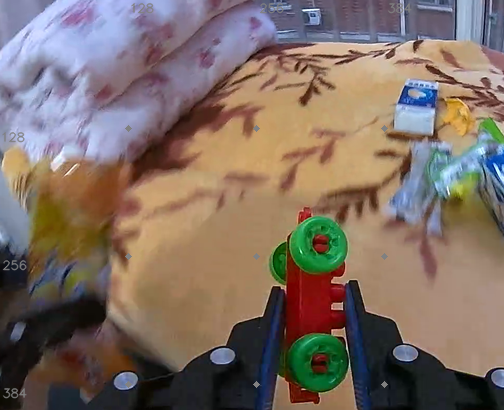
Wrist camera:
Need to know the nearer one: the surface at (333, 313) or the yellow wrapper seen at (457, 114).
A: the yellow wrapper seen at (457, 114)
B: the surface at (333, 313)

B

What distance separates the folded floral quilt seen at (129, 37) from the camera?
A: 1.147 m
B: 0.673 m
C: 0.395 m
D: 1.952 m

C

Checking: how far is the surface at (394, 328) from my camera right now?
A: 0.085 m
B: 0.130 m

A

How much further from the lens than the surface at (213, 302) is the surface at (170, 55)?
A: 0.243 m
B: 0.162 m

A

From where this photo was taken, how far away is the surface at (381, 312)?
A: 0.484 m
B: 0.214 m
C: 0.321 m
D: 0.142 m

B

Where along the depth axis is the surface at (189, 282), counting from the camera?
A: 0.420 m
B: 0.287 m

B

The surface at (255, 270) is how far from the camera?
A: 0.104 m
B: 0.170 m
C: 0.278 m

C

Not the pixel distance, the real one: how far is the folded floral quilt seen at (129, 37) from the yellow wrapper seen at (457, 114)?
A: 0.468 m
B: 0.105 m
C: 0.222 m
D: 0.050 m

A

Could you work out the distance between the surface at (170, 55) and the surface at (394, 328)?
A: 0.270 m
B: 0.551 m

B

